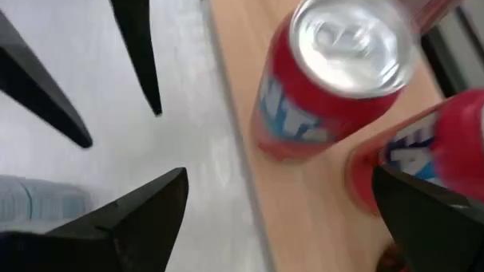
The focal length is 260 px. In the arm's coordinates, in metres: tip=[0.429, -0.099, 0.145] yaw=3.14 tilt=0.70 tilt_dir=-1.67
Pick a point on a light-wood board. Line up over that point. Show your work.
Light-wood board: at (279, 195)
Spot straight below the gripper: (256, 203)
Gap right in the picture ≈ 0.019 m
Gap up in the picture ≈ 0.006 m
Picture right, in the arm's axes = (cos(yaw), sin(yaw)) = (cos(3.14), sin(3.14)) = (-1.000, 0.002)
Picture up, in the arm's axes = (-sin(yaw), cos(yaw)) = (-0.002, -1.000)
Move = gap right · picture right + gap up · picture up = 0.019 · (-1.000, 0.002) + 0.006 · (-0.002, -1.000) = (-0.019, -0.006) m
New position = tip + move = (0.429, -0.099) + (-0.019, -0.006) = (0.410, -0.105) m
Length of the move = √((-0.019)² + (-0.006)²) = 0.01992 m
Already lined up (within 0.02 m)? 0.01992 < 0.02, so yes
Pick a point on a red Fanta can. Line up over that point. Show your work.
Red Fanta can: at (335, 75)
Spot straight below the gripper: (256, 203)
Gap right in the picture ≈ 0.023 m
Gap up in the picture ≈ 0.043 m
Picture right, in the arm's axes = (cos(yaw), sin(yaw)) = (cos(3.14), sin(3.14)) = (-1.000, 0.002)
Picture up, in the arm's axes = (-sin(yaw), cos(yaw)) = (-0.002, -1.000)
Move = gap right · picture right + gap up · picture up = 0.023 · (-1.000, 0.002) + 0.043 · (-0.002, -1.000) = (-0.023, -0.043) m
New position = tip + move = (0.429, -0.099) + (-0.023, -0.043) = (0.406, -0.142) m
Length of the move = √((-0.023)² + (-0.043)²) = 0.049 m
Already lined up (within 0.02 m)? 0.049 ≥ 0.02, so no
